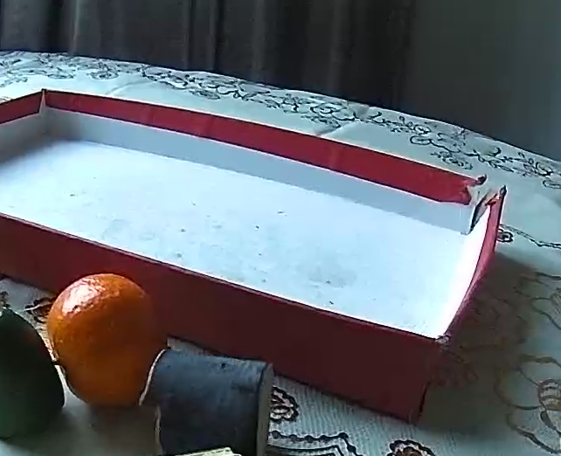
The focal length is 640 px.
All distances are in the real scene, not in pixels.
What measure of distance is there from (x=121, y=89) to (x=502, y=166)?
351 millimetres

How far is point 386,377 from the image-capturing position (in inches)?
8.66

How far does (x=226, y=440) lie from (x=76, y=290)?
7.0cm

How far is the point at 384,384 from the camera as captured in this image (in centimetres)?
22.1

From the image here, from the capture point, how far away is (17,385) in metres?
0.18

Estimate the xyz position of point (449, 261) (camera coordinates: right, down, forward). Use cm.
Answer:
(9.1, 1.6, 34.6)

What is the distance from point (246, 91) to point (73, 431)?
0.50 meters

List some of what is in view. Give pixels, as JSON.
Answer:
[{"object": "red box", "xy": [155, 286]}]

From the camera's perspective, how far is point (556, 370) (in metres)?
0.27

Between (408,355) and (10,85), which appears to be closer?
(408,355)

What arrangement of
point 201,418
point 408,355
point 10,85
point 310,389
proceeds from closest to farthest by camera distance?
1. point 201,418
2. point 408,355
3. point 310,389
4. point 10,85

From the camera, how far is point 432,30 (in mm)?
1297

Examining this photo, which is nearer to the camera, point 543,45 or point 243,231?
point 243,231

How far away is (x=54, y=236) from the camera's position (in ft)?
0.81

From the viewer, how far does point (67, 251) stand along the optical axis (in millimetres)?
249

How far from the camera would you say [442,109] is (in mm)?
1319

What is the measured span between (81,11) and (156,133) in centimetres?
50.6

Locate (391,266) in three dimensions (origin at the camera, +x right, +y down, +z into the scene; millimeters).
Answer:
(56, 19, 331)
